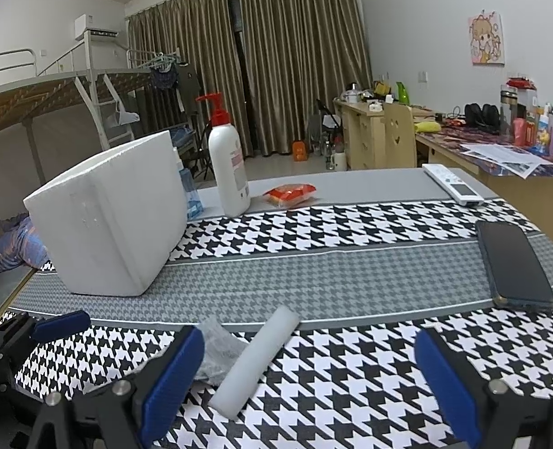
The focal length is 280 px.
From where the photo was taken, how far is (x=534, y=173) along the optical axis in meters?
0.487

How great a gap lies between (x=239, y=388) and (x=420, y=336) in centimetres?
13.2

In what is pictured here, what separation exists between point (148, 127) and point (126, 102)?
564 millimetres

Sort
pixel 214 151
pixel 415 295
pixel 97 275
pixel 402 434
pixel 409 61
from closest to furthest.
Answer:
pixel 402 434 < pixel 415 295 < pixel 97 275 < pixel 214 151 < pixel 409 61

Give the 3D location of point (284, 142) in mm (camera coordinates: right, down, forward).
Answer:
(95, -1132, 3738)

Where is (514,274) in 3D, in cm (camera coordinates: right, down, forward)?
(24.1, 4.5, 20.3)

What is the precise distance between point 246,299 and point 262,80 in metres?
3.759

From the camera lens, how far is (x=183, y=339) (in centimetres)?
9.8

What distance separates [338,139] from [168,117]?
2.462 metres

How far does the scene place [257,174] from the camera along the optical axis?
3.212 metres

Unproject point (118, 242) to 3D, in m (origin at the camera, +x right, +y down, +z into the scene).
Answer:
(-0.173, 0.015, 0.268)

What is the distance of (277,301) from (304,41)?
3.838m

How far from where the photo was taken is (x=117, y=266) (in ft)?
0.912

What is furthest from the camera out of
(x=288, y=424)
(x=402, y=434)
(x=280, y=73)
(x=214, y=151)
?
(x=280, y=73)

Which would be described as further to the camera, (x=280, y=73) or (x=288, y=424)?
(x=280, y=73)

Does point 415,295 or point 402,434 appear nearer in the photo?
point 402,434

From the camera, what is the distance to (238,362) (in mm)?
185

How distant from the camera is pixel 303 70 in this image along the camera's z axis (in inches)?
130.47

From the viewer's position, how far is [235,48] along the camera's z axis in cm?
324.5

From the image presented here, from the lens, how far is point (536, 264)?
0.672 feet

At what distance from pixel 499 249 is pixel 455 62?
170.5cm

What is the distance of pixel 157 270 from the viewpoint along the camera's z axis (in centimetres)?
33.6

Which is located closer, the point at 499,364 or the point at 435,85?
the point at 499,364
